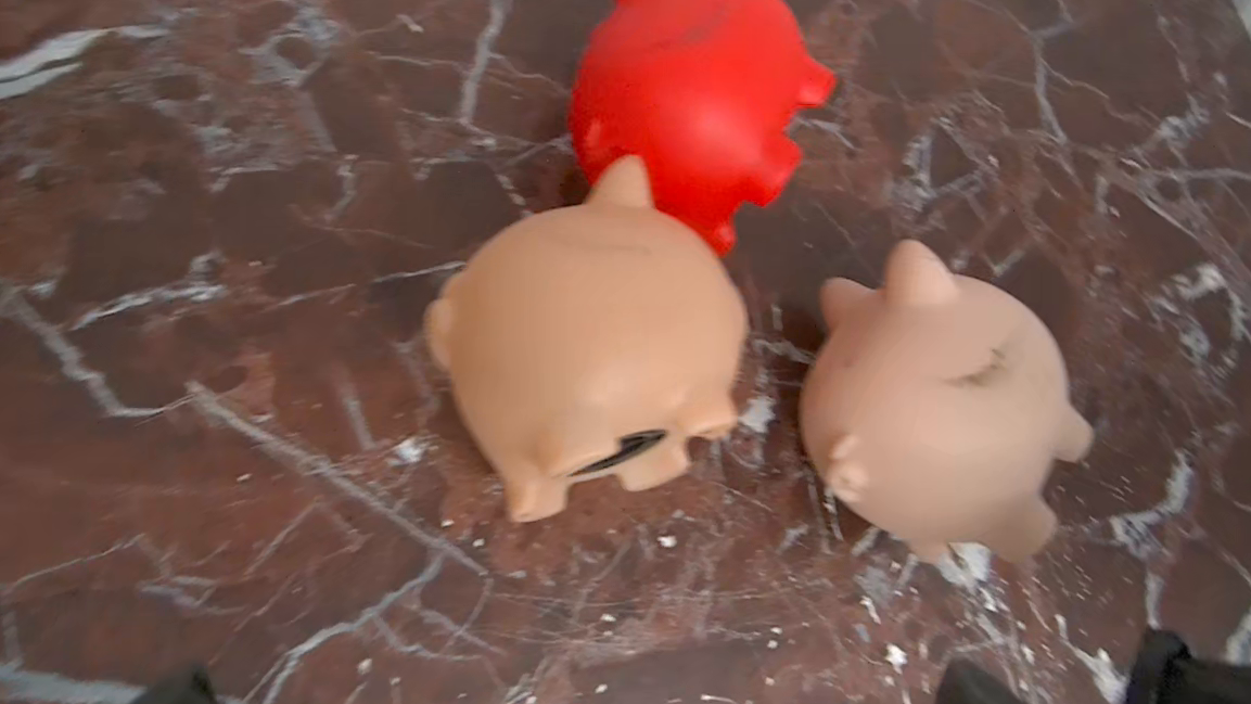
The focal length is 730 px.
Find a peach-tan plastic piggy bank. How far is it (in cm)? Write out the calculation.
Pixel: (937, 410)
Edges: (872, 520), (1005, 293)
Span in the image = √((1005 − 872)² + (520 − 293)²) = 263 px
Physical span ≈ 11.0 cm
Distance from the camera = focal length × physical span / span in the image = 730 × 11.0 / 263 = 30.5 cm
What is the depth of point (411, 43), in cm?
37.1
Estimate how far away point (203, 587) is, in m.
0.275
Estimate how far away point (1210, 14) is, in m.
0.613
